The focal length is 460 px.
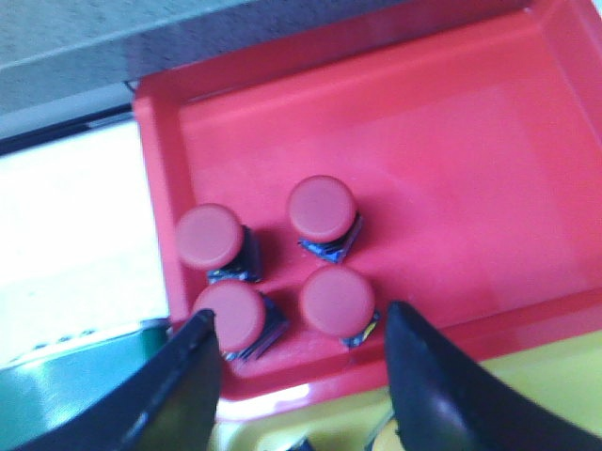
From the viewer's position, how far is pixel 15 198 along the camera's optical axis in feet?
1.18

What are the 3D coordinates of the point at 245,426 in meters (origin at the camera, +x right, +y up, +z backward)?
(-0.030, -0.122, -0.269)

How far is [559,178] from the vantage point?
0.32 meters

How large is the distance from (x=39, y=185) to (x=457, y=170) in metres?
0.31

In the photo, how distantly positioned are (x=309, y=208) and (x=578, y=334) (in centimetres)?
16.4

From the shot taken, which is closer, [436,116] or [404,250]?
[404,250]

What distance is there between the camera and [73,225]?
349 millimetres

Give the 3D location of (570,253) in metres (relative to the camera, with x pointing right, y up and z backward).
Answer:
(0.175, -0.025, -0.300)

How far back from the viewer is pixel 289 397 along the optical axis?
0.27 metres

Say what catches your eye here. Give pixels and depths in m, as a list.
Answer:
- red tray [489, 141]: 0.329 m
- yellow strip [527, 385]: 0.282 m

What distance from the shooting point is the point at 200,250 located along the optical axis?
249mm

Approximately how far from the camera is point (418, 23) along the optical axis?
0.34 m

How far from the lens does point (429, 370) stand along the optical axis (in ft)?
0.28

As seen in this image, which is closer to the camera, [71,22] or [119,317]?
[71,22]

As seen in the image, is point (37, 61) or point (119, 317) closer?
point (37, 61)

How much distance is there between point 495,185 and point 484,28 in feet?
0.41

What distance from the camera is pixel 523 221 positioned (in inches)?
12.19

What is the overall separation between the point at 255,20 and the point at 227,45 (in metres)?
0.03
